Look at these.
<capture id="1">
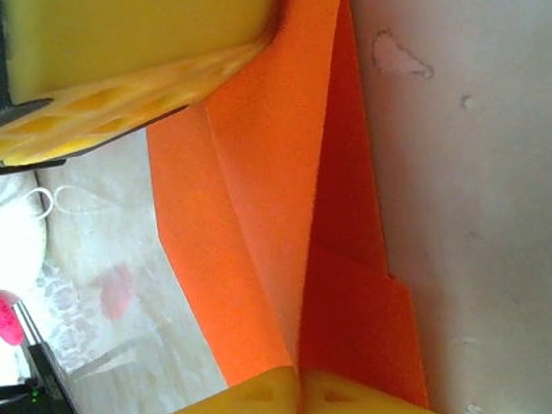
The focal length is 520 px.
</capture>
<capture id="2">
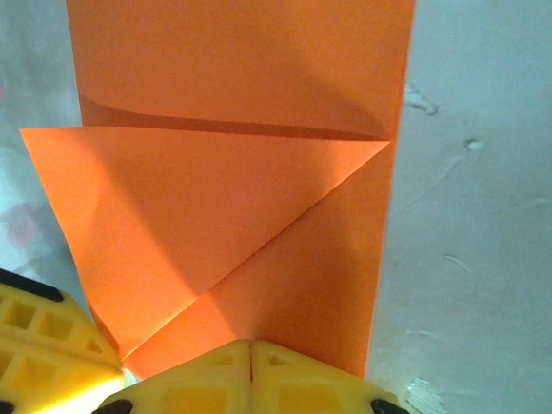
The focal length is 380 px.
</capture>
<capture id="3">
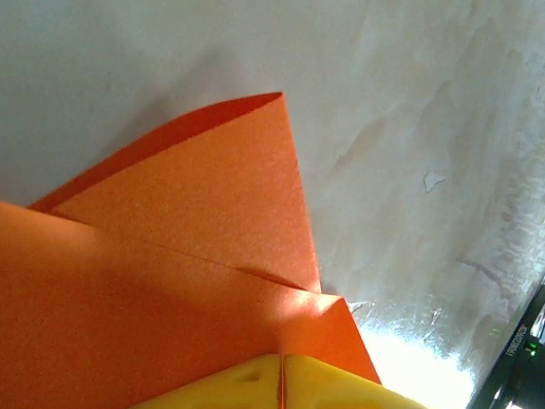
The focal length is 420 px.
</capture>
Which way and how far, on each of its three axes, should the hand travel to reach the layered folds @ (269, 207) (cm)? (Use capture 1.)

Shift 0.5 cm left, 3.1 cm up and 1.3 cm forward.

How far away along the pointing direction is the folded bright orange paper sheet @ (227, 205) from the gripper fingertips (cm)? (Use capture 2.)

The folded bright orange paper sheet @ (227, 205) is 0.8 cm ahead.

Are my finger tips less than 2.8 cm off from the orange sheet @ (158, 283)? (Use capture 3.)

No.

